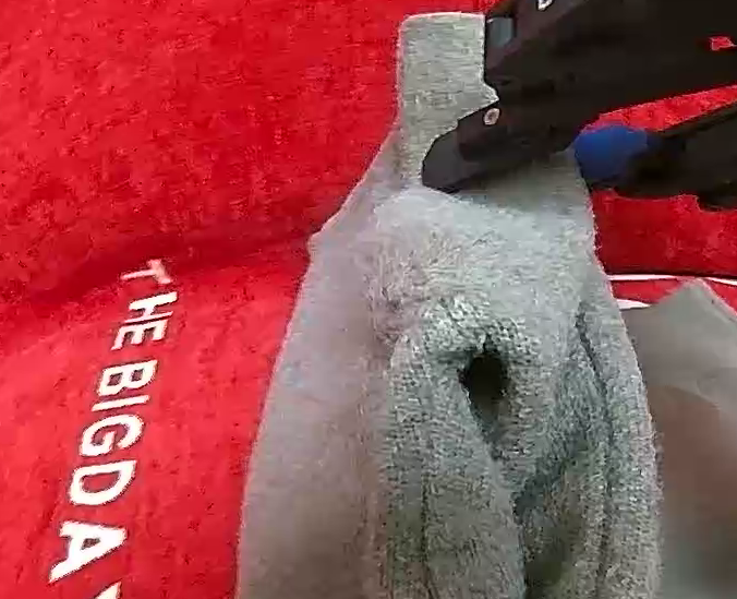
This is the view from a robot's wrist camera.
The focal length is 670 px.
Q: What's the camera's distance to the spot at pixel (15,187)? Tell me briefly.
A: Maybe 361 mm.
Q: What's the distance from my viewpoint to the spot at pixel (111,375)? Answer in a sentence.
A: It's roughly 362 mm from the lens.
Q: From the camera, how far is the spot at pixel (667,50)? Tell me briefly.
A: About 116 mm.
Q: The spot at pixel (10,430) and the spot at pixel (617,252): which one is nearer to the camera? Answer in a sentence.
A: The spot at pixel (10,430) is nearer the lens.
Q: Could you estimate how far the spot at pixel (15,94) is from the camera? Answer in a sentence.
A: That's 360 mm.
